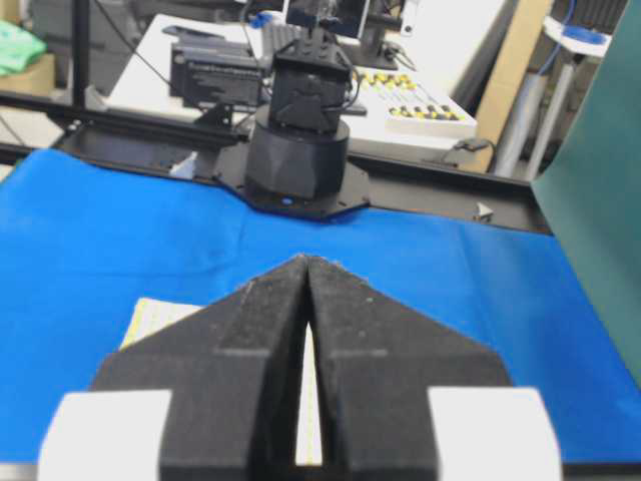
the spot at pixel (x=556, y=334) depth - 643 mm.
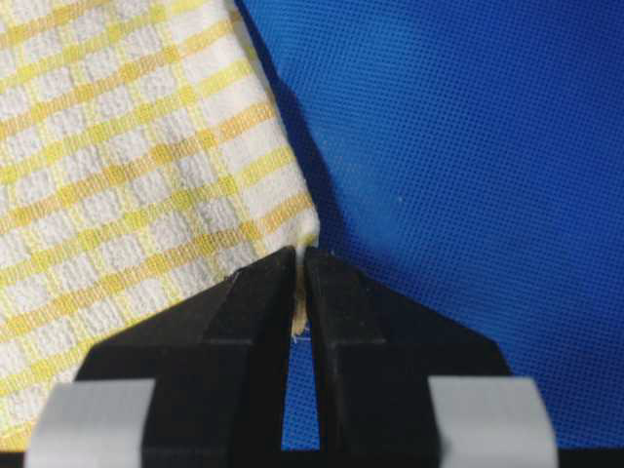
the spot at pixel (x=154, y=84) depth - 191 mm.
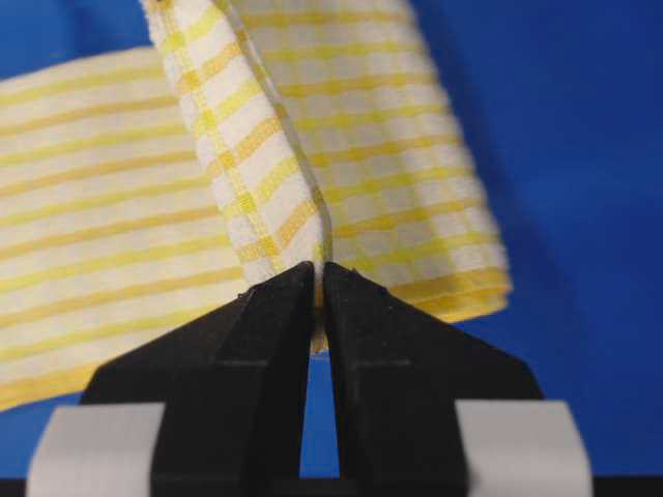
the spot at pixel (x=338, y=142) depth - 277 mm.
